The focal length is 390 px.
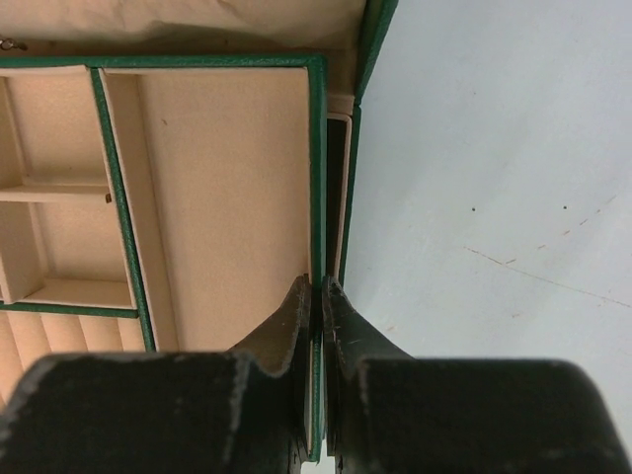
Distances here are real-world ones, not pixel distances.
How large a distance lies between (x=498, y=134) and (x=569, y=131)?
0.039 m

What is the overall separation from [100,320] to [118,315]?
0.043 feet

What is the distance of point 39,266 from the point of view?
0.556 feet

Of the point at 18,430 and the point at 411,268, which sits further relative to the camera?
the point at 411,268

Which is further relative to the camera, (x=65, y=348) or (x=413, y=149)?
(x=413, y=149)

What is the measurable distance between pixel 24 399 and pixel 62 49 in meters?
0.159

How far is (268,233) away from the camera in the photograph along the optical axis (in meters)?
0.153

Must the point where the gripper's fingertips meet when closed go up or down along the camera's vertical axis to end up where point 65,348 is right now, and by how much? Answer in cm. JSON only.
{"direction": "down", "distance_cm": 3.4}

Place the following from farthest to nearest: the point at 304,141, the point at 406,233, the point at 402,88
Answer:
the point at 406,233, the point at 402,88, the point at 304,141

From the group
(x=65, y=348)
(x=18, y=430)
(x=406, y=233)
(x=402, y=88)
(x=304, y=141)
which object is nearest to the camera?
(x=18, y=430)

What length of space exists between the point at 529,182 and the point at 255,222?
0.163m

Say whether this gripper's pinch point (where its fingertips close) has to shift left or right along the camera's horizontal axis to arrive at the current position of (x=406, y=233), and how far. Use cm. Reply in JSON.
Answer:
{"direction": "right", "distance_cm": 5.6}

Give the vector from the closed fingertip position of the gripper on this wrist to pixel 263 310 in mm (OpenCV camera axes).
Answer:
(-21, 15, 15)

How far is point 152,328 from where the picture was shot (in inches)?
6.28

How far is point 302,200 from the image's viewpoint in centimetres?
14.7

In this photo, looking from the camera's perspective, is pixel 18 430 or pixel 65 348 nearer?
pixel 18 430

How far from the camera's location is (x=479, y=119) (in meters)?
0.212

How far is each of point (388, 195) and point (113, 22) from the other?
153mm

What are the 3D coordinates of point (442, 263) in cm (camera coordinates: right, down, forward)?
(7.8, 1.7, 23.7)

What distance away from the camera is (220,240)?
0.512 feet

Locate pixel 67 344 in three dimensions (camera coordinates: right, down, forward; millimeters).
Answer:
(-110, 49, 172)

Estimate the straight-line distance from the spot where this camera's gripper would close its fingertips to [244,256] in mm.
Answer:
30

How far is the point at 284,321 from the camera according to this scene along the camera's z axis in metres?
0.097

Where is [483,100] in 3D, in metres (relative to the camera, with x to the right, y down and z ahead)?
(0.091, -0.073, 0.209)

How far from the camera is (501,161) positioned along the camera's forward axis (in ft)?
0.714

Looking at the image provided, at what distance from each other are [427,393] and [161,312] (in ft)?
0.491

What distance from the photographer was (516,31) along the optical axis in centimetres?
19.9
